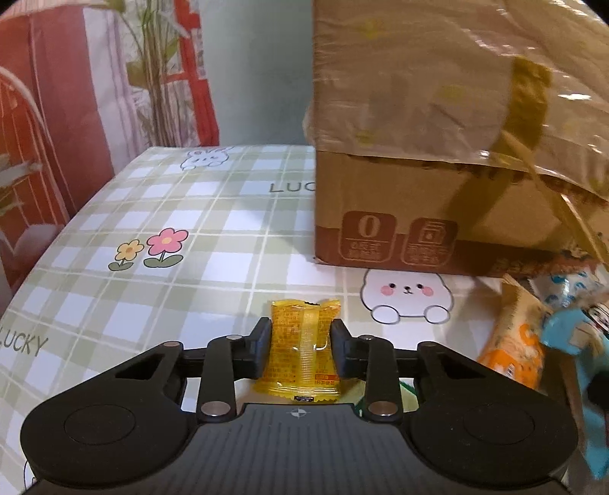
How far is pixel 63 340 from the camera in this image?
0.160 m

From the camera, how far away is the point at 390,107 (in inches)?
4.86

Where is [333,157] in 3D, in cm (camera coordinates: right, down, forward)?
(1.8, -5.6, 15.0)

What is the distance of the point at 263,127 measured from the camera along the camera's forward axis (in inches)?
44.84

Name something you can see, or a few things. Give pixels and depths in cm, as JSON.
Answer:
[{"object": "orange packet", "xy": [514, 350], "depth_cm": 11.9}, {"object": "checked tablecloth", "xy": [160, 274], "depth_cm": 21.1}, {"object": "printed bunny", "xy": [407, 295], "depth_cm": 19.0}, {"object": "small yellow packet", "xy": [303, 352], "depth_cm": 13.5}, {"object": "taped cardboard box", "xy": [438, 152], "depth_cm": 13.4}]

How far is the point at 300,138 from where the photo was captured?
4.286 feet

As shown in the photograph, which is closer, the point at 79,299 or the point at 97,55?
the point at 79,299

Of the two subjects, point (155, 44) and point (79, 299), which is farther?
point (155, 44)

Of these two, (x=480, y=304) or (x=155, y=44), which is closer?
(x=480, y=304)

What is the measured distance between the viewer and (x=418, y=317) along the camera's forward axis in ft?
0.580

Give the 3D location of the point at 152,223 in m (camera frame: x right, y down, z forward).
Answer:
(-0.153, -0.036, 0.264)

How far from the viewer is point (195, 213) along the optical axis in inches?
10.74

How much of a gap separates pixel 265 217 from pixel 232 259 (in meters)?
0.059

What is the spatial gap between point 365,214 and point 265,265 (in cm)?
8.6

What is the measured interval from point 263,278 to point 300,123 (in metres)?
1.237

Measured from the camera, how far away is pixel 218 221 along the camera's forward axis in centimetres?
26.1

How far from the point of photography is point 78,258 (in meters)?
0.228

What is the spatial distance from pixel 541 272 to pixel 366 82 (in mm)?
208
